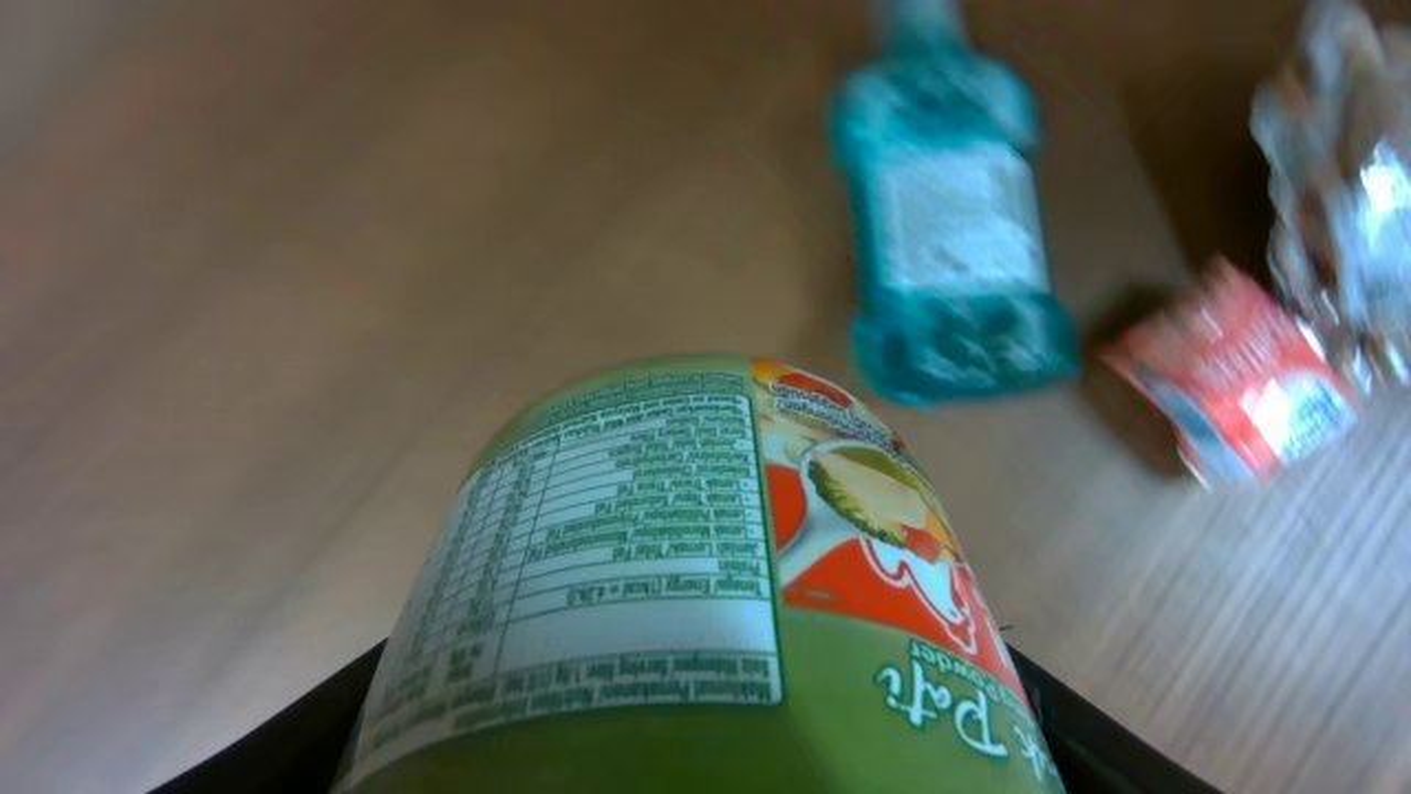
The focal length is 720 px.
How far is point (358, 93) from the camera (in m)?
0.330
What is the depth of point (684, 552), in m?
0.063
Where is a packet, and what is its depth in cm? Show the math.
Pixel: (1222, 360)
Edge pixels: (1177, 306), (1295, 460)
Apparent span = √((1295 - 1177)² + (460 - 306)²) = 194 px
Physical span ≈ 7.2 cm
Depth = focal length · physical span / apparent span = 720 · 7.2 / 194 = 26.7 cm
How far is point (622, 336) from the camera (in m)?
0.308
